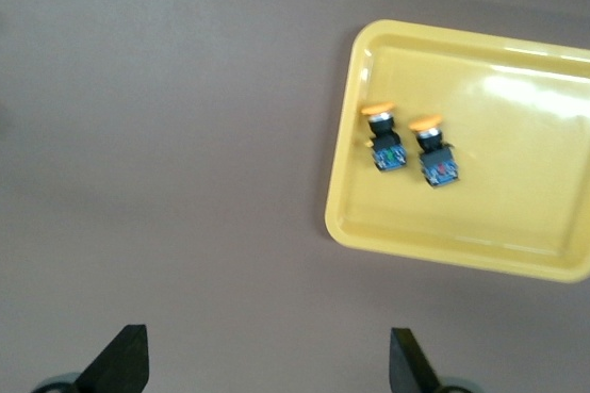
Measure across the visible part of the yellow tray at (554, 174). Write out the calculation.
Actual span ≈ 27.0 cm
Opposite edges: (467, 267), (503, 38)
Span in the image = √((503 − 467)² + (267 − 38)²) = 232 px
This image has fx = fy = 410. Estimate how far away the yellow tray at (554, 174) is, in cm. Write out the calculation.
Distance = focal length × actual span / span in the image = 410 × 27.0 / 232 = 47.7 cm
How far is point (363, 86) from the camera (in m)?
0.490
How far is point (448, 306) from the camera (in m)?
0.540
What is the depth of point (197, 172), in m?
0.527
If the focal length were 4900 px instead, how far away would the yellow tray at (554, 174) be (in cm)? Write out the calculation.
Distance = focal length × actual span / span in the image = 4900 × 27.0 / 232 = 570.3 cm
